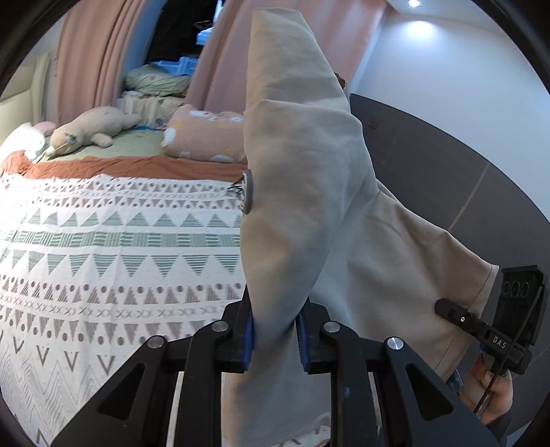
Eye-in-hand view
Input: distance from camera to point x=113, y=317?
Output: 12.0 inches
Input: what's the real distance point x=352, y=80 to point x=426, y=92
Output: 25.0 inches
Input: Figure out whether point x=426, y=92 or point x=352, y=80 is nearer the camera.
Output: point x=426, y=92
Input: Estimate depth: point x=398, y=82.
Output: 47.6 inches
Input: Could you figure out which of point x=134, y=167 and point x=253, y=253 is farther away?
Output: point x=134, y=167
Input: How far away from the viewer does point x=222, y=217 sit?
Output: 26.8 inches
